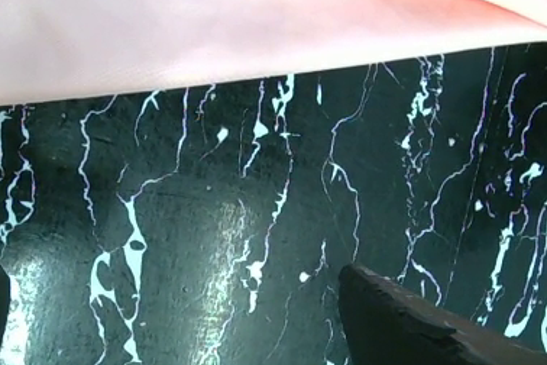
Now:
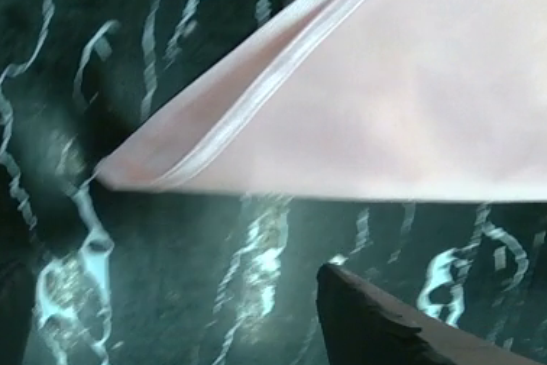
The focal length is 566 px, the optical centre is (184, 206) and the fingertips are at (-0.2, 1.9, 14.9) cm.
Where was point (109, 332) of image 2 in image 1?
[136, 313]
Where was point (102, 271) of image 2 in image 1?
[137, 264]
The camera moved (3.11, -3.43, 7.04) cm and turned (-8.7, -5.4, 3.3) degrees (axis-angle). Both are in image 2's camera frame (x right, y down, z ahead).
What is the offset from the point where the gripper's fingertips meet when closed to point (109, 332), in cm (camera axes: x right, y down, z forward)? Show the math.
Same point in image 1: (136, 313)
Lens distortion: small
Corrected for the turn = (136, 313) rotated by (8.7, 5.4, -3.3) degrees = (194, 227)
Parallax in y = 227 - 332 = -105 px
Pixels from centre = 227 - 206 = 21 px
Depth = (focal length * move down - pixels from centre * move ahead) / parallax = (566 * (-3.43) - 21 * 7.04) / (-105) = (-1941.38 - 147.84) / (-105) = -2089.22 / (-105) = 19.9 cm
Right of the camera = (x - centre x) * depth / focal length = (109 - 184) * 19.9 / 566 = -2.6 cm
Down from the camera = (y - centre y) * depth / focal length = (332 - 206) * 19.9 / 566 = 4.4 cm
From the fingertips = (right, down, depth) - fingertips = (-2.6, 4.4, 19.9) - (-0.2, 1.9, 14.9) = (-2.4, 2.5, 5.0) cm
Between the fingers? no
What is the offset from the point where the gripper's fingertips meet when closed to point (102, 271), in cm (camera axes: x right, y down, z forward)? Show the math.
Same point in image 1: (137, 264)
Lens distortion: small
Corrected for the turn = (137, 264) rotated by (8.7, 5.4, -3.3) degrees = (192, 179)
Parallax in y = 179 - 271 = -92 px
Pixels from centre = 179 - 206 = -27 px
Depth = (focal length * move down - pixels from centre * move ahead) / parallax = (566 * (-3.43) - (-27) * 7.04) / (-92) = (-1941.38 - (-190.08)) / (-92) = -1751.3 / (-92) = 19.0 cm
Right of the camera = (x - centre x) * depth / focal length = (102 - 184) * 19.0 / 566 = -2.8 cm
Down from the camera = (y - centre y) * depth / focal length = (271 - 206) * 19.0 / 566 = 2.2 cm
From the fingertips = (right, down, depth) - fingertips = (-2.8, 2.2, 19.0) - (-0.2, 1.9, 14.9) = (-2.6, 0.3, 4.1) cm
Between the fingers? no
